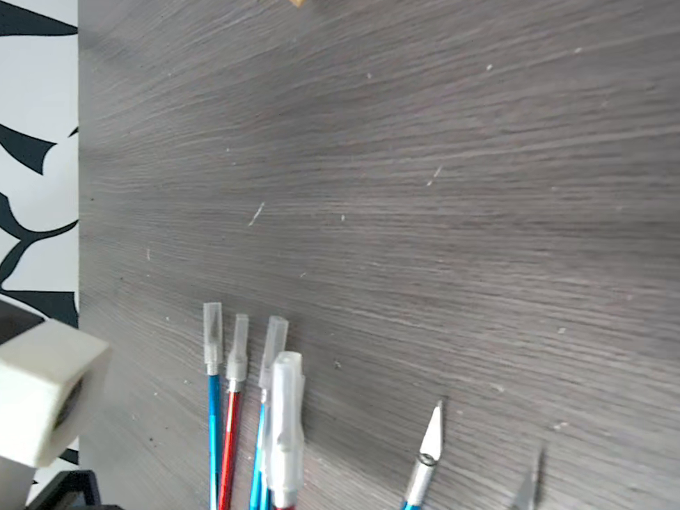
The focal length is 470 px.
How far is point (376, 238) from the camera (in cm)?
22.4
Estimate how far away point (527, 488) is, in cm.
17.3
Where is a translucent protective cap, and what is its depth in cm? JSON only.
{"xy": [243, 319], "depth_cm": 29.9}
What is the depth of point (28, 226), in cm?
59.6
